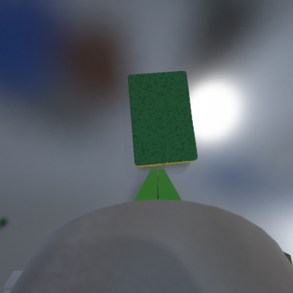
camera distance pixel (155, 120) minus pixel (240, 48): -5cm
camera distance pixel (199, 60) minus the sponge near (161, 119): 5cm
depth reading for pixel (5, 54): 28cm
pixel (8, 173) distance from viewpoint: 25cm
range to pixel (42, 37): 28cm
